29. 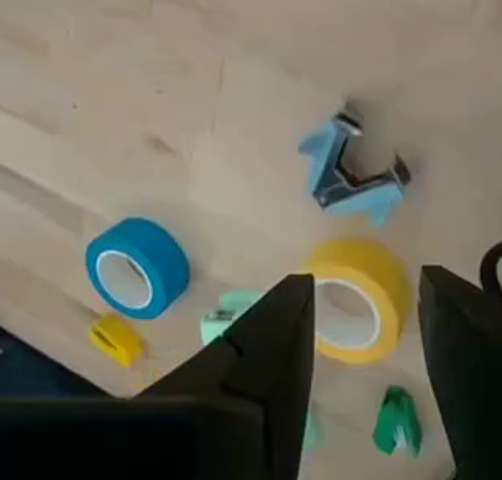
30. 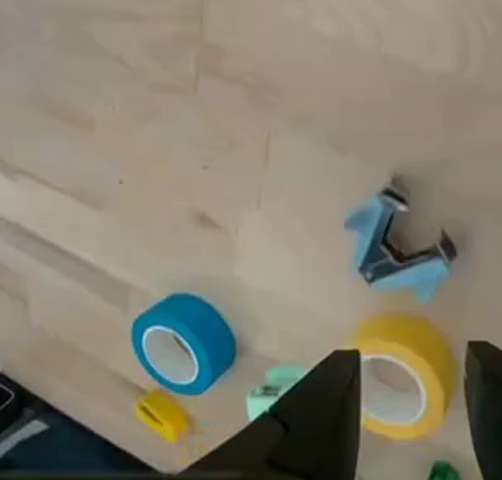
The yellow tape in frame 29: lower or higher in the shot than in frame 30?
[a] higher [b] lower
a
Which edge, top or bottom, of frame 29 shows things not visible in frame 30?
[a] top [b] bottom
b
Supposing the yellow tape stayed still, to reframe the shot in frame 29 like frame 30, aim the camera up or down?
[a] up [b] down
a
